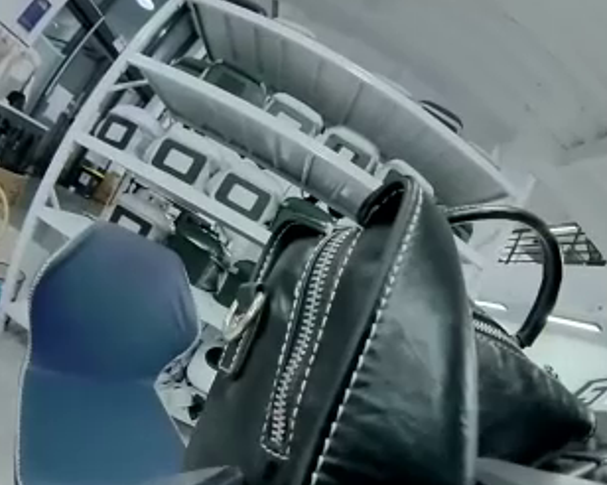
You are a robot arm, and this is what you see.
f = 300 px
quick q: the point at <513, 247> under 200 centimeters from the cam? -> Nope.
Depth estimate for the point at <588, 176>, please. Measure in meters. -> 1.85 meters.
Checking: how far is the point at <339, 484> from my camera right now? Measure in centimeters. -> 6 centimeters.
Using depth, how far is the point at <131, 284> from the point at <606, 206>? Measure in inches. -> 129 inches.
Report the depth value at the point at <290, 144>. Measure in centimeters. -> 139 centimeters.
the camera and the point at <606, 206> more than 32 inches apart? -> Yep.
